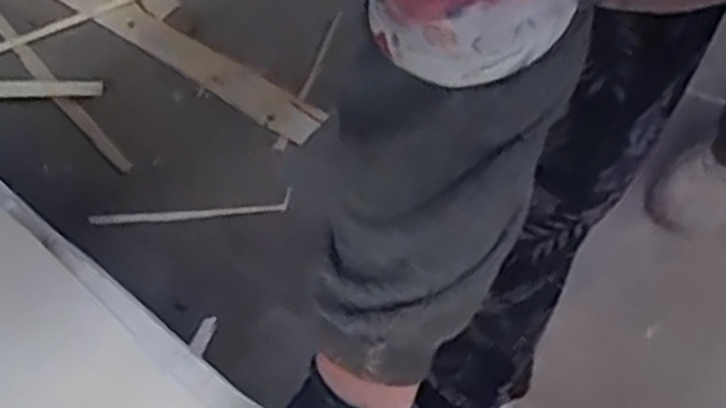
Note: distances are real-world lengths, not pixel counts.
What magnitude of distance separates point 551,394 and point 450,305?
1.789ft

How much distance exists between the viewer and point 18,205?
77.3 centimetres

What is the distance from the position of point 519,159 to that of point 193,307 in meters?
0.63

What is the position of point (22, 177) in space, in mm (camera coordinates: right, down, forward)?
(-421, -33, 1050)

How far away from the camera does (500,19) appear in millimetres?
350

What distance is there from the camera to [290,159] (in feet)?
3.79

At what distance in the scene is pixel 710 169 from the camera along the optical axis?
45.34 inches

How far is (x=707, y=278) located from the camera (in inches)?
44.87

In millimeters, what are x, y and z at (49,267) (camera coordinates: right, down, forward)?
(-283, 58, 772)

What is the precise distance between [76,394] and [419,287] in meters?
0.39

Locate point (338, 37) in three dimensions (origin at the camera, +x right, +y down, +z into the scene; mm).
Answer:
(-41, -236, 1288)

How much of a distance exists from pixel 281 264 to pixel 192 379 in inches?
13.10

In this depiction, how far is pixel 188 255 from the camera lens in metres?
1.03

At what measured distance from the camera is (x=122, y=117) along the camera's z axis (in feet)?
3.63

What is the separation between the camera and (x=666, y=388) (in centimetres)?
105.4

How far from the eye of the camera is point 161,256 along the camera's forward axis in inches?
40.37

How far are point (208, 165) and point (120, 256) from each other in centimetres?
18.8
